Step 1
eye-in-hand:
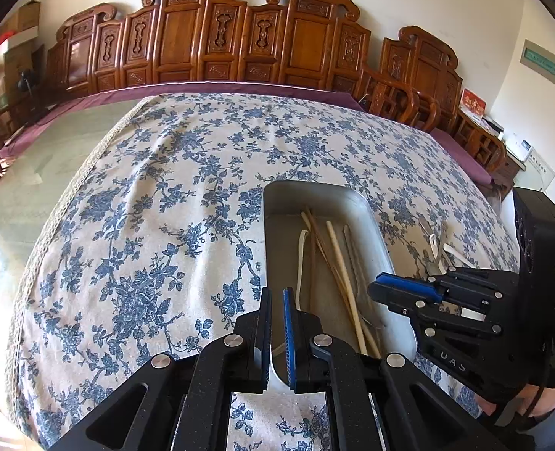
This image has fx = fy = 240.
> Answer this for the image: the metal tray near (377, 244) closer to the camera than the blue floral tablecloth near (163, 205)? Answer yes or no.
yes
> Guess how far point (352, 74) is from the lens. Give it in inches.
roughly 42.7 in
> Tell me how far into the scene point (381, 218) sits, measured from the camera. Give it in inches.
roughly 12.7 in
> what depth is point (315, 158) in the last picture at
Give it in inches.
roughly 15.5 in
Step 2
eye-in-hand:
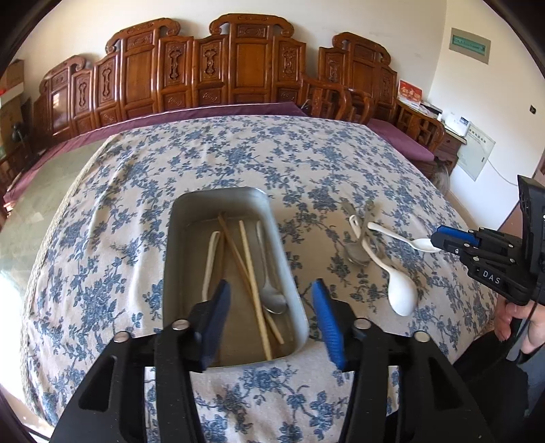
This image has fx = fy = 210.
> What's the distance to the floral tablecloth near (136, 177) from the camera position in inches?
roughly 14.0 in
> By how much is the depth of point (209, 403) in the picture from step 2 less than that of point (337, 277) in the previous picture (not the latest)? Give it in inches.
3.9 in
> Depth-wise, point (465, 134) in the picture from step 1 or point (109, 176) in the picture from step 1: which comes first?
point (109, 176) in the picture from step 1
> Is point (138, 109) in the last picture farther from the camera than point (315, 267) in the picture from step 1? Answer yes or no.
yes
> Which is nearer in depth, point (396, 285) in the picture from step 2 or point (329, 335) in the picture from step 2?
point (329, 335) in the picture from step 2
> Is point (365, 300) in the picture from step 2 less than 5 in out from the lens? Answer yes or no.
no
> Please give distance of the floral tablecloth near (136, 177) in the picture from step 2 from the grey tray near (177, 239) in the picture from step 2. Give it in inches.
roughly 9.2 in
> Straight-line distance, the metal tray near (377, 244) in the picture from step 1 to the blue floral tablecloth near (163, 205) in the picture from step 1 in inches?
roughly 10.2 in
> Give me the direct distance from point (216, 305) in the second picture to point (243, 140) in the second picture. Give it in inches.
roughly 18.6 in
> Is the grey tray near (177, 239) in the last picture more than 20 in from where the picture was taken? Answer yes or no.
no
